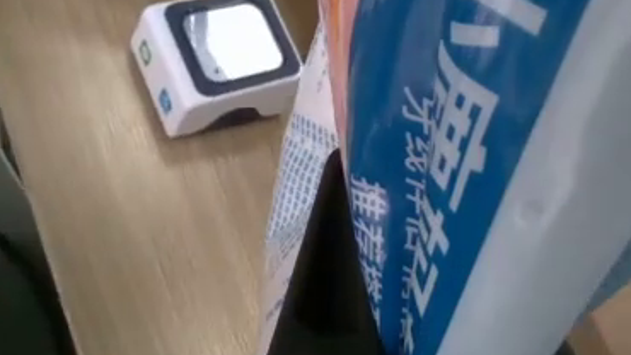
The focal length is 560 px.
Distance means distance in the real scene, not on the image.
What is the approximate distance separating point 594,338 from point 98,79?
54.3cm

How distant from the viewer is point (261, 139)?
0.506 meters

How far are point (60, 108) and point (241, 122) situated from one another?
5.60 inches

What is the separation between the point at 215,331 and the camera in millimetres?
424

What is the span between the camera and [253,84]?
1.462ft

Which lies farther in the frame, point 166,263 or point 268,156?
point 268,156

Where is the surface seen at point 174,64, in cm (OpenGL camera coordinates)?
(-10.7, 8.6, -43.3)

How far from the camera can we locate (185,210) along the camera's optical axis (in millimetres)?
450

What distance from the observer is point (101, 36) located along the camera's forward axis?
1.565 ft

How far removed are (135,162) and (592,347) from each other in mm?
481

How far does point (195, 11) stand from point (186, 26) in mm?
17

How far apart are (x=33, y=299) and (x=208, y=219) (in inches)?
28.55

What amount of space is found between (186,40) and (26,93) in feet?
0.415

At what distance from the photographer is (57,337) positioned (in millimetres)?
1006

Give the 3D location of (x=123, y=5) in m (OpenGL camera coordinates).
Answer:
(-0.167, 0.149, -0.497)

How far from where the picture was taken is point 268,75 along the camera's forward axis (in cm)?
45.2

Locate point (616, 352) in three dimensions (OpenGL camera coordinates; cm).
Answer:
(31.5, -18.3, -56.5)

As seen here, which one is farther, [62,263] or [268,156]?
[268,156]

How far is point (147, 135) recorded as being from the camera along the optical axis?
0.461m

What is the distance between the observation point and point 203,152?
0.476 metres

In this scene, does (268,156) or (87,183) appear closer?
(87,183)
